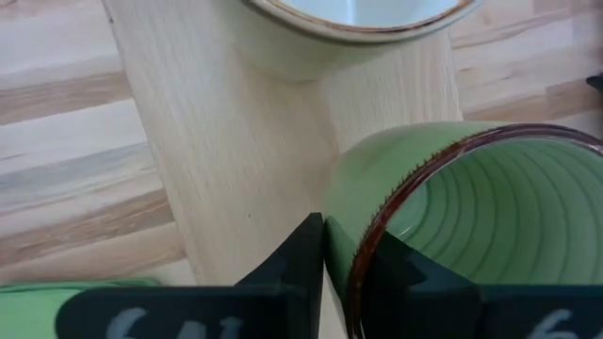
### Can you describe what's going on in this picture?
A black gripper is at the rim of a pale green, cup-like container with a brown edge and ridges inside. Another pale container with a brown rim stands nearby on a light wooden board, which lies on a striped wood surface. Part of a green object shows in the lower left corner.

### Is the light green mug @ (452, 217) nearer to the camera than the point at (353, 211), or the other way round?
point at (353, 211)

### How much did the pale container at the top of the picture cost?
Can't tell from the photo

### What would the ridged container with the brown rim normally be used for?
Holding drinks or food

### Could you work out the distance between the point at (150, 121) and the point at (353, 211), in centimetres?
14.2

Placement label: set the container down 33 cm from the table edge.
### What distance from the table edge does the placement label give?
The label gives 33 cm from the table edge.

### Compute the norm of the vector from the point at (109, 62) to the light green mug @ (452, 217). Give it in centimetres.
32.6

